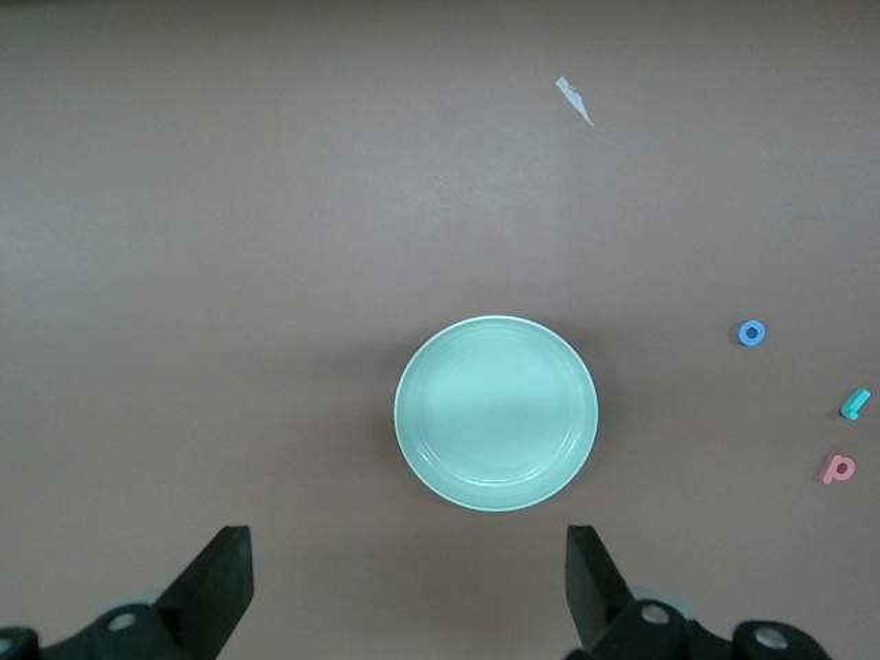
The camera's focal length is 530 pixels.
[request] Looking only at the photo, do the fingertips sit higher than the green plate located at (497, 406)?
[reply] no
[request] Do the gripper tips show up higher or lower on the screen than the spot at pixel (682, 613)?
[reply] higher
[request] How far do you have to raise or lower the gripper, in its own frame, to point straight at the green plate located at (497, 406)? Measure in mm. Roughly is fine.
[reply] 42 mm down
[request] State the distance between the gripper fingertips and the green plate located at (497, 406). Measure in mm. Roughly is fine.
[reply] 382 mm
